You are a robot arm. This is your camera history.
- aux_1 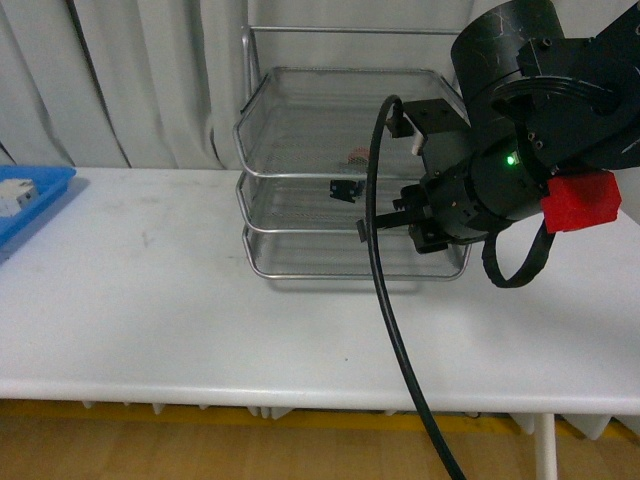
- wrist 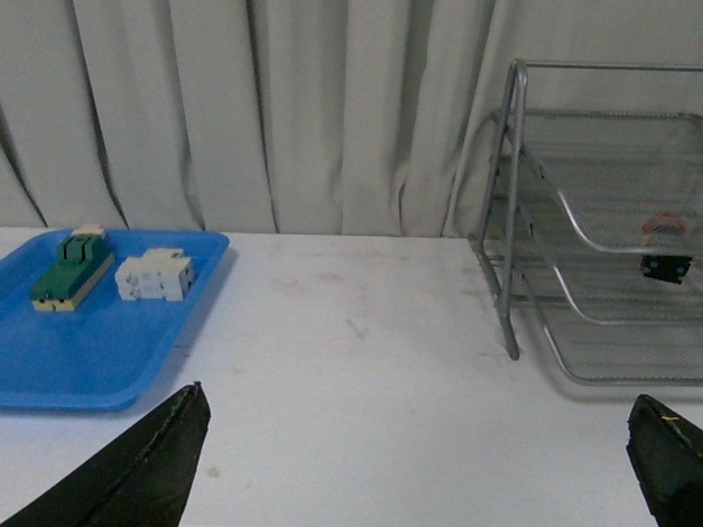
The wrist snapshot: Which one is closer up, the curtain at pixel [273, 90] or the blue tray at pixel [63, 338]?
blue tray
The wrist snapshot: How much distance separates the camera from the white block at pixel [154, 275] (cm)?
59.6
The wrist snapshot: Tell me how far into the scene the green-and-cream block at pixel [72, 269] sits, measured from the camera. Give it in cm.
61.1
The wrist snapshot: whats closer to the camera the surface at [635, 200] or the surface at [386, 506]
surface at [386, 506]
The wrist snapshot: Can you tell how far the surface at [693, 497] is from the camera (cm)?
7.9
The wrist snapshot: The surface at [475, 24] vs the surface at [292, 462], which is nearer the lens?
surface at [292, 462]
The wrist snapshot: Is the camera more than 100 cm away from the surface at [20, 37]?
No.
